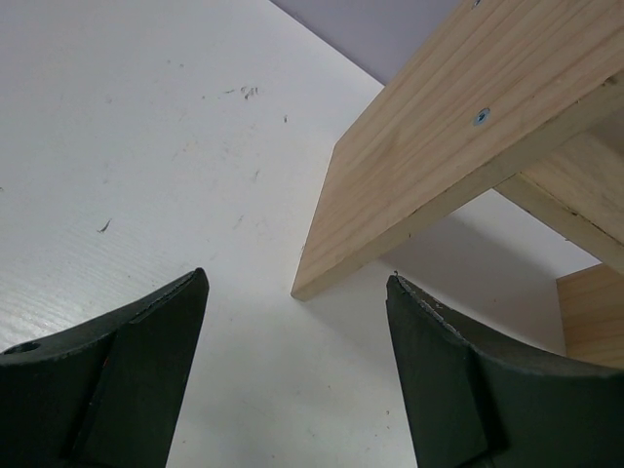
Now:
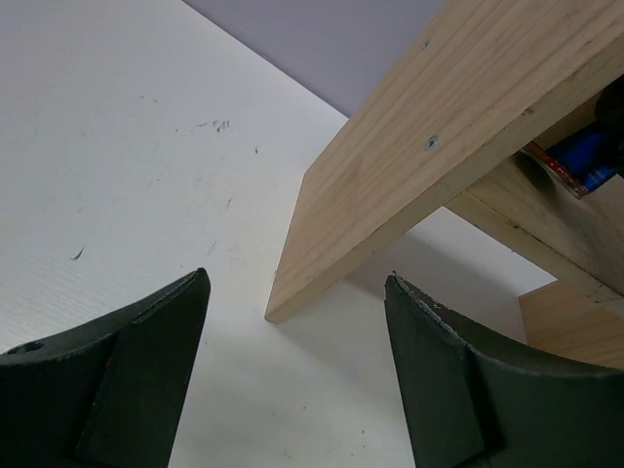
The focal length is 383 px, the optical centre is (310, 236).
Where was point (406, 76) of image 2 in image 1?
[452, 39]
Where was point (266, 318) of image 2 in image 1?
[293, 295]
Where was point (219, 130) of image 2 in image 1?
[247, 97]
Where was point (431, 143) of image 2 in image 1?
[481, 117]
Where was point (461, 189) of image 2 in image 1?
[516, 171]
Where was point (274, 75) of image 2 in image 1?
[305, 38]
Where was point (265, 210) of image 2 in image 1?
[294, 182]
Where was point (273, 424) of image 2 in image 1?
[297, 402]
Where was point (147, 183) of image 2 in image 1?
[173, 153]
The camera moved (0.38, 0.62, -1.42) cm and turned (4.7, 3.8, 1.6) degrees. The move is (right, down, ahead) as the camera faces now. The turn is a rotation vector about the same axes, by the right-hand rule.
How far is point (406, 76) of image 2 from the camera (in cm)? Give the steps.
In image 1: (452, 39)
Lens distortion: small
Without the rotation = (452, 39) rotated by (-4.7, -3.8, -1.6) degrees = (414, 78)
Disparity in x = 414 - 406 = 8 px, too small to triangulate
Estimated depth ≈ 30.5 cm
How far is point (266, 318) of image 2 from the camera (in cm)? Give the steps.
In image 1: (293, 295)
Lens distortion: small
Without the rotation = (293, 295) rotated by (-4.7, -3.8, -1.6) degrees = (269, 329)
Disparity in y = 329 - 318 = 11 px
Pixels from centre = 329 - 236 = 93 px
Depth = (focal length · move down - pixels from centre · move ahead) / disparity = (383 · 0.62 - 93 · (-1.42)) / 11 = (237.46 - (-132.06)) / 11 = 369.52 / 11 = 33.6 cm
